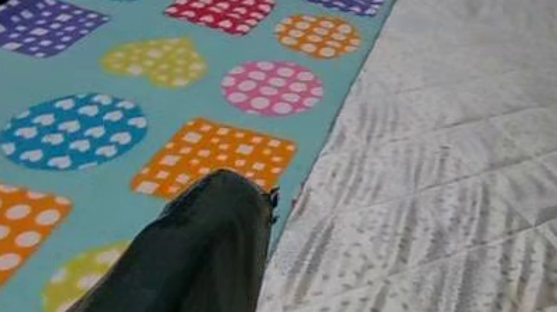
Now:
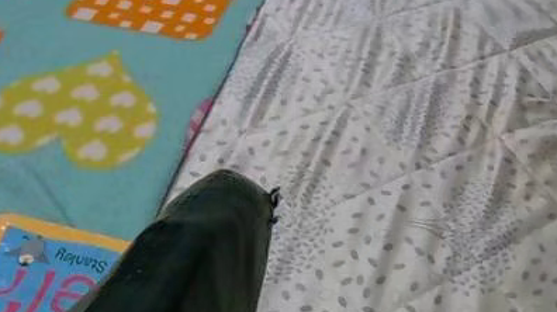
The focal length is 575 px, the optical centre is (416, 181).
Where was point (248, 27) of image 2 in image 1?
[293, 201]
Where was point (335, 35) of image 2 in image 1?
[373, 210]
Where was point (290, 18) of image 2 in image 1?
[332, 193]
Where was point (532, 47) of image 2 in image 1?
[556, 222]
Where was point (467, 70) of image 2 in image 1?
[497, 246]
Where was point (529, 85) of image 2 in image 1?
[555, 261]
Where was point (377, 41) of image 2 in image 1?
[412, 216]
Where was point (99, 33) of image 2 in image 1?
[158, 206]
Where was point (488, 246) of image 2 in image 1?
out of view
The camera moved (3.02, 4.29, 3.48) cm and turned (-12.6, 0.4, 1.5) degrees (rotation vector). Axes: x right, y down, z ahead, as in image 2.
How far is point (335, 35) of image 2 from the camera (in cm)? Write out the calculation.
In image 1: (373, 210)
Lens distortion: small
Without the rotation = (373, 210) rotated by (12.6, -0.4, -1.5) degrees = (367, 84)
Parallax in y = 84 - 35 = 49 px
Pixels from centre = 84 - 181 = -97 px
Depth = (focal length * move down - pixels from centre * move ahead) / parallax = (575 * 4.29 - (-97) * 3.48) / 49 = (2466.75 - (-337.56)) / 49 = 2804.31 / 49 = 57.2 cm
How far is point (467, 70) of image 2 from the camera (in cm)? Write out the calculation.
In image 1: (497, 246)
Lens distortion: small
Without the rotation = (497, 246) rotated by (12.6, -0.4, -1.5) degrees = (493, 117)
Parallax in y = 117 - 70 = 47 px
Pixels from centre = 117 - 181 = -64 px
Depth = (focal length * move down - pixels from centre * move ahead) / parallax = (575 * 4.29 - (-64) * 3.48) / 47 = (2466.75 - (-222.72)) / 47 = 2689.47 / 47 = 57.2 cm
